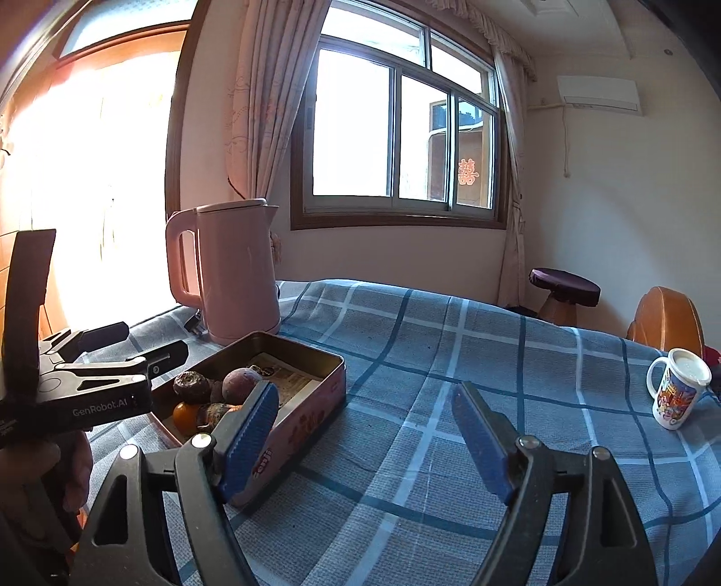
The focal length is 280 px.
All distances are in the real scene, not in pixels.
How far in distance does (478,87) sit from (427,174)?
117.4 cm

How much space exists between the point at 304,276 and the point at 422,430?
1.105 meters

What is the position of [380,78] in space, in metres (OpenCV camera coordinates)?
(0.100, -1.343, 1.179)

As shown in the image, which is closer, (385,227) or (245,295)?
(245,295)

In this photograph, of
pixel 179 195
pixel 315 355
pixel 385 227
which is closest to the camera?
pixel 315 355

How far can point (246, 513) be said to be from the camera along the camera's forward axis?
0.547ft

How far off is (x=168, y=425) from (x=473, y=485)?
1.058 feet

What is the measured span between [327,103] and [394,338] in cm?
129.1

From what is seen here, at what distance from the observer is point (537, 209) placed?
2045 millimetres

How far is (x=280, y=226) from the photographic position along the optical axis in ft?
3.725

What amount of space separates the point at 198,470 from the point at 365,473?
0.193m

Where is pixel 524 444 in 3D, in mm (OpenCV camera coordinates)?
(53, 44, 72)

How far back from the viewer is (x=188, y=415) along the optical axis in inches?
8.81

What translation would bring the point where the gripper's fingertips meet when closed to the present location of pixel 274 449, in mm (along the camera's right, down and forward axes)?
(-77, 82, 77)

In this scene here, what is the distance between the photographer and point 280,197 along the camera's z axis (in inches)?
42.56

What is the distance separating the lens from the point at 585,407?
0.897 ft

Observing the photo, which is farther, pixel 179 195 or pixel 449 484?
pixel 179 195

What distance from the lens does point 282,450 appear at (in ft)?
0.715

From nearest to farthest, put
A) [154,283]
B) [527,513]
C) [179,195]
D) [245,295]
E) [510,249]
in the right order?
[527,513] → [245,295] → [179,195] → [154,283] → [510,249]

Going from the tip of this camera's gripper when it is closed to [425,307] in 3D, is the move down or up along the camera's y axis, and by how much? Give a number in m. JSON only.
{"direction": "up", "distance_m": 0.042}

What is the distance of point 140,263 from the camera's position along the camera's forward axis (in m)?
0.872

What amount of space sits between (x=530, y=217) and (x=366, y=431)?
2.609m

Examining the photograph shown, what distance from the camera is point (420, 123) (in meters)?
1.444

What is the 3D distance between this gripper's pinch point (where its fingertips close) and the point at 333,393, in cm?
17.6

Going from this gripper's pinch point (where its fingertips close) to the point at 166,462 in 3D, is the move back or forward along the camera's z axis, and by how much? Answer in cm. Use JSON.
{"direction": "back", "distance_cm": 6.7}

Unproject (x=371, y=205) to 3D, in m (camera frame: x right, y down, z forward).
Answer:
(0.045, -0.567, 1.425)

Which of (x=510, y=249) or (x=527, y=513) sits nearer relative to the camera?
(x=527, y=513)
